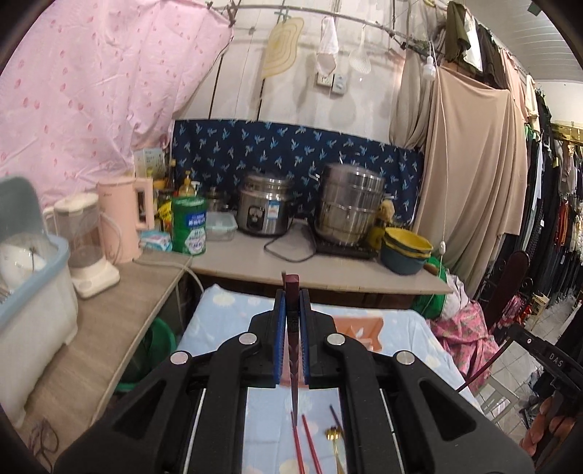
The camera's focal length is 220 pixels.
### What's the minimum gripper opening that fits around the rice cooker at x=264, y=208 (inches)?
Something like 9 in.

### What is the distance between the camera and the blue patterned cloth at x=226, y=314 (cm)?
52 cm or so.

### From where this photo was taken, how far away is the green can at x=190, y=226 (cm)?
67 cm from the camera.

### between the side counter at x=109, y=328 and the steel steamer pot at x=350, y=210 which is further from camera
The steel steamer pot.

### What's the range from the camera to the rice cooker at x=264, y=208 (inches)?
36 in or so.

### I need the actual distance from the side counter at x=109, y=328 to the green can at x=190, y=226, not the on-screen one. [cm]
Approximately 42 cm.

